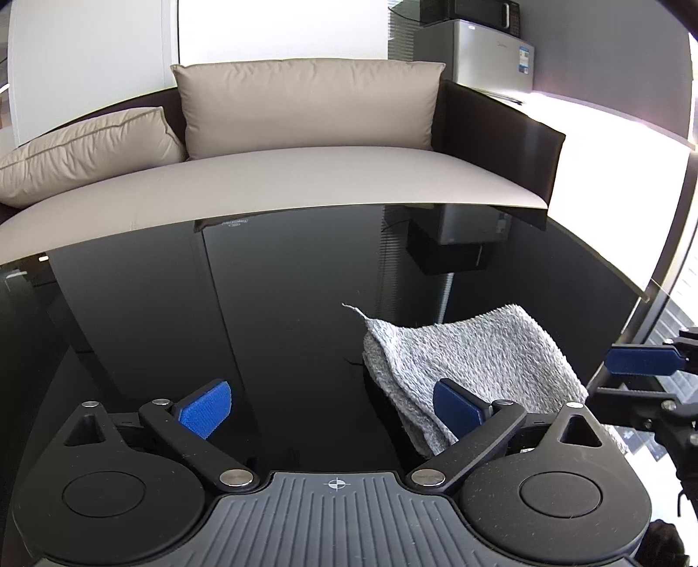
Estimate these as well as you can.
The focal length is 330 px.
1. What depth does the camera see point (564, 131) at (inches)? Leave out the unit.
42.3
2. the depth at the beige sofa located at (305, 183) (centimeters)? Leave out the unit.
67.8
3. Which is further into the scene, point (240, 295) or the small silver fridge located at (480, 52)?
small silver fridge located at (480, 52)
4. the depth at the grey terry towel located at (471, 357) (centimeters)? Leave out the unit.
20.3
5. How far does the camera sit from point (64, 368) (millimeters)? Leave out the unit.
221
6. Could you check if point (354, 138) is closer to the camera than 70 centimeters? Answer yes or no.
No
